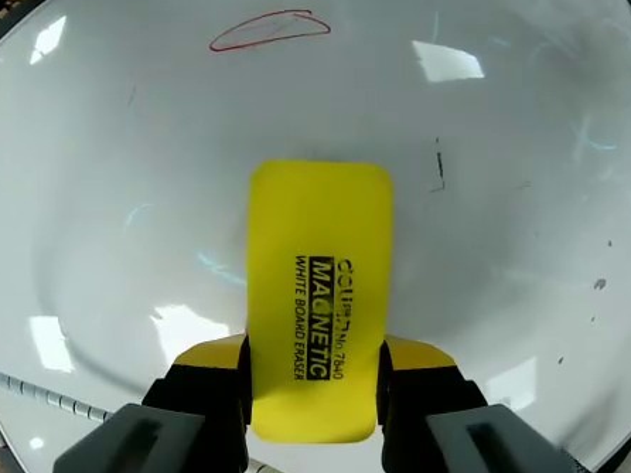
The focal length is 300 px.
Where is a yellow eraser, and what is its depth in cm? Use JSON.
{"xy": [321, 217], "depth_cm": 9.2}
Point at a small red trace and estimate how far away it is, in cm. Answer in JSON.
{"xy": [268, 27], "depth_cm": 13.4}
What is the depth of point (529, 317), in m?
0.121
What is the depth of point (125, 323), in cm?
12.2
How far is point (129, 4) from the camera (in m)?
0.139
